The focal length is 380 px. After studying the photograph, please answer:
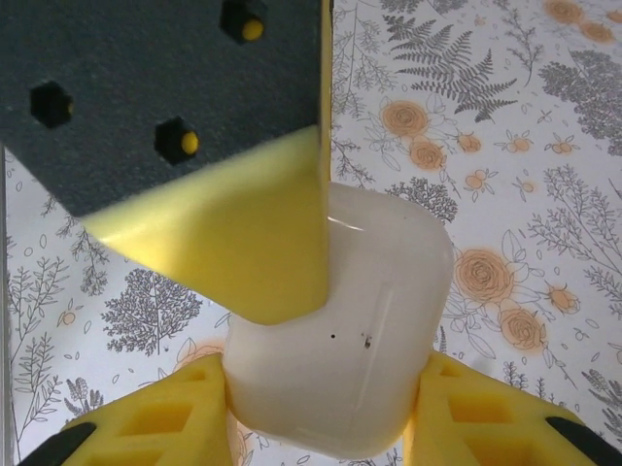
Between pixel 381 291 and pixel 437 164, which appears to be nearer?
pixel 381 291

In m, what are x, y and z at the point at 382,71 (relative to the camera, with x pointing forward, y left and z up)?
(0.351, -0.064, 0.150)

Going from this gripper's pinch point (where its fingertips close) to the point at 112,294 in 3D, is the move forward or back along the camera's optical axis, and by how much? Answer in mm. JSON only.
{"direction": "forward", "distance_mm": 159}

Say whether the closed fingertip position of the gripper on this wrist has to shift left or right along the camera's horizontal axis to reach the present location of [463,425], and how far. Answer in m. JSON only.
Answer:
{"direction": "right", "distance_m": 0.023}

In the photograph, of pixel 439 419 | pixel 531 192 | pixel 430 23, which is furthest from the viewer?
pixel 430 23

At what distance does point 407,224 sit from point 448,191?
23.5 cm

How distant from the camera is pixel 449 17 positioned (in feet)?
1.270

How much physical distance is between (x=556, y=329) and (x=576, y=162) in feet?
0.483

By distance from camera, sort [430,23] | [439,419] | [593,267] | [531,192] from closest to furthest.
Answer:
[439,419] → [593,267] → [531,192] → [430,23]

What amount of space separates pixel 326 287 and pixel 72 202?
44 millimetres

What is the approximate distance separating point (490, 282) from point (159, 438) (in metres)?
0.250

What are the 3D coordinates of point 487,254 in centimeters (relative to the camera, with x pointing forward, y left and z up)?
(27.1, -12.4, -1.6)

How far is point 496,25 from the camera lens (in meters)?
0.383

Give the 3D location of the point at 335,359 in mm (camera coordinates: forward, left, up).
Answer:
(74, -4, -25)

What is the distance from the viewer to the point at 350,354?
0.243ft

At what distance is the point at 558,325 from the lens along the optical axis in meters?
0.249

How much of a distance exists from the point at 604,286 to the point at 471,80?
20.6 cm

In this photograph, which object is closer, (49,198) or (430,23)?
(49,198)

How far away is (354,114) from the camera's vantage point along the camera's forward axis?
32.6 cm

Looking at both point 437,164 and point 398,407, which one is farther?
point 437,164

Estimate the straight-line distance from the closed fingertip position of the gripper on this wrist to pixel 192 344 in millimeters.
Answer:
169

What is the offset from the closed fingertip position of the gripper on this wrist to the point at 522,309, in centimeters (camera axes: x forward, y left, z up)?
(16.0, -13.9, -1.6)

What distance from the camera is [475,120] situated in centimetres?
32.6

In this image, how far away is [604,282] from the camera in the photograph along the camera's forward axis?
263mm

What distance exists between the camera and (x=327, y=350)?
74mm

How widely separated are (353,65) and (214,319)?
0.259m

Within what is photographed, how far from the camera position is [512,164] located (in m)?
0.306
